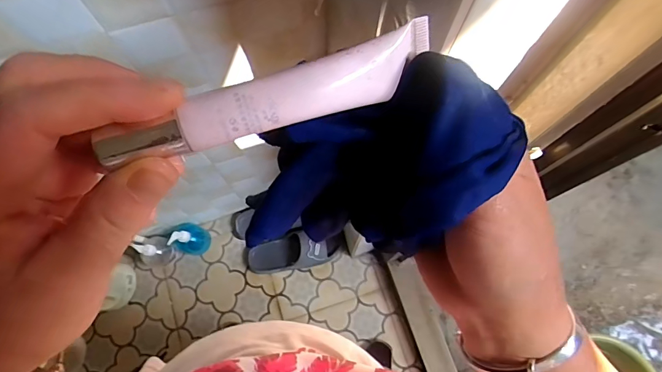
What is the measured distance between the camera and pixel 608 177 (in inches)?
55.31

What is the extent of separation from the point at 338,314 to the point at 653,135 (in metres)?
0.960

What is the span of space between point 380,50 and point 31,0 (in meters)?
0.412

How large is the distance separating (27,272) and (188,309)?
3.773 feet

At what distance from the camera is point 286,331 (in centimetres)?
38.0

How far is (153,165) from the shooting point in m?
0.139

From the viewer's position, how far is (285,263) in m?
1.201

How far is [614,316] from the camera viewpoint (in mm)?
1222

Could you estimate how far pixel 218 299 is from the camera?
3.956 ft

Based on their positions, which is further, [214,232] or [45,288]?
[214,232]

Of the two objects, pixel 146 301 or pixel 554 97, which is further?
pixel 146 301

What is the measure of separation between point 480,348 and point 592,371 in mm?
50

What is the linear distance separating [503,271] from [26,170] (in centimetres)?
17.2

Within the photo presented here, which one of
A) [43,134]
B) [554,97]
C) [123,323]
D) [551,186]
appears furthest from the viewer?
[123,323]

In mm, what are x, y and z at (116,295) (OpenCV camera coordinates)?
(-583, 298, 1137)

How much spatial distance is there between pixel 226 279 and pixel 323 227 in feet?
3.450

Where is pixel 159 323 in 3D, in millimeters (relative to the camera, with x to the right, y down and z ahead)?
(-488, 390, 1189)

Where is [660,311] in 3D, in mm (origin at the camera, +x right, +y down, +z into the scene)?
(965, 368, 1226)

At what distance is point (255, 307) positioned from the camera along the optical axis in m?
1.196

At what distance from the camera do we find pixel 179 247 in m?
1.192

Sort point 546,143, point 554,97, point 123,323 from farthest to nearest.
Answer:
point 123,323 → point 546,143 → point 554,97

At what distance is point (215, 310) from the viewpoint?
120.0 cm

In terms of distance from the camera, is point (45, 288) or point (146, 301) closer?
point (45, 288)
